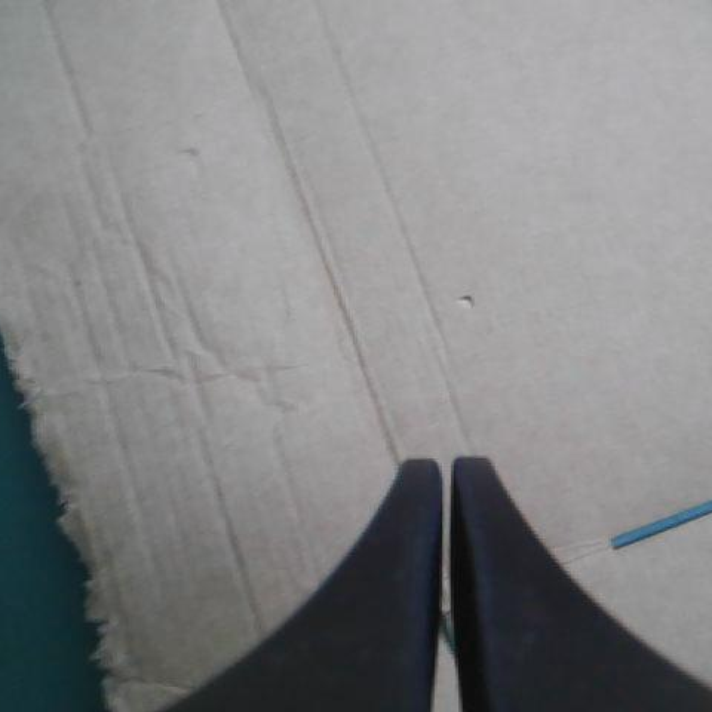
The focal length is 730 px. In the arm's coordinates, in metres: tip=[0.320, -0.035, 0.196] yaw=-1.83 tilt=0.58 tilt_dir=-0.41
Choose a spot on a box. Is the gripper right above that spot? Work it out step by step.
Box: at (570, 223)
Going straight down, the gripper lands at: (415, 495)
Gap right in the image ≈ 0.059 m
Gap up in the image ≈ 0.095 m
Image right, in the arm's axes = (cos(yaw), sin(yaw)) = (cos(-1.83), sin(-1.83)) = (-0.256, -0.967)
Image up, in the arm's axes = (-sin(yaw), cos(yaw)) = (0.967, -0.256)
Move = gap right × image right + gap up × image up = 0.059 × (-0.256, -0.967) + 0.095 × (0.967, -0.256) = (0.077, -0.081) m
New position = tip + move = (0.320, -0.035) + (0.077, -0.081) = (0.397, -0.116) m
Length of the move = √(0.077² + (-0.081)²) = 0.112 m
Lined up (within 0.02 m)? 0.112 ≥ 0.02, so no
